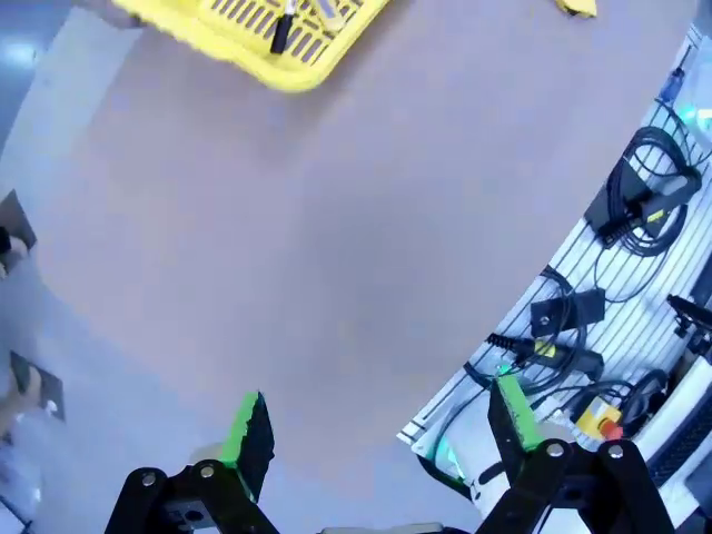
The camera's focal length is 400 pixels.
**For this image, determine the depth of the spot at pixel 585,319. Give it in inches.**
24.8 inches

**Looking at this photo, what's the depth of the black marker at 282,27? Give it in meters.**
0.392 meters

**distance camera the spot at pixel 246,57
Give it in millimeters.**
242 millimeters

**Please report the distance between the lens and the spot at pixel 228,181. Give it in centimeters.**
45.3 centimeters

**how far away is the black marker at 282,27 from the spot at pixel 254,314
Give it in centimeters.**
34.7 centimeters

